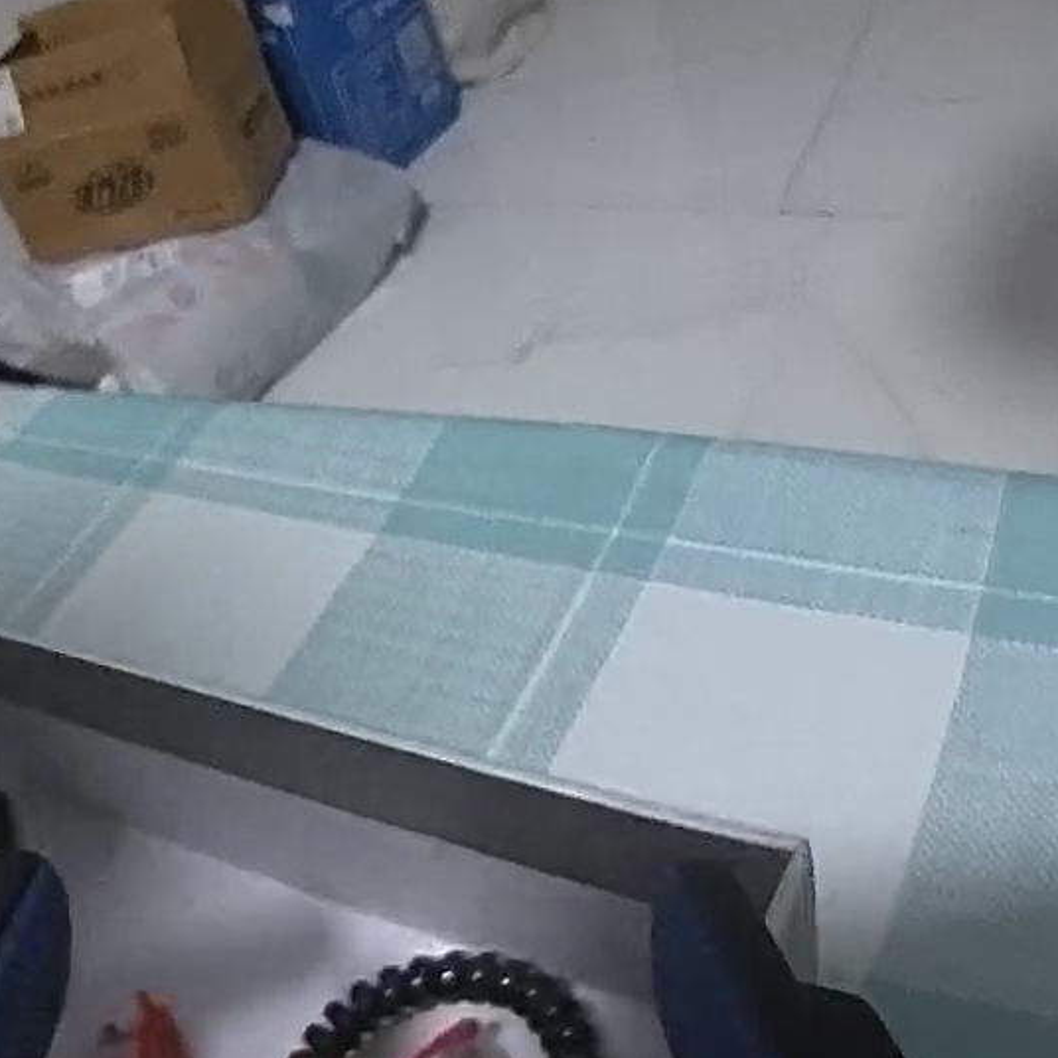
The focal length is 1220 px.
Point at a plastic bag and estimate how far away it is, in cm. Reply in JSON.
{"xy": [210, 316], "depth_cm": 106.2}
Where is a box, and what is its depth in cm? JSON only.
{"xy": [133, 119], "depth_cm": 105.9}
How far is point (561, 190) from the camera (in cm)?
123.9
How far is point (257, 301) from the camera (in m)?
1.087
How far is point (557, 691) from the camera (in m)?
0.242
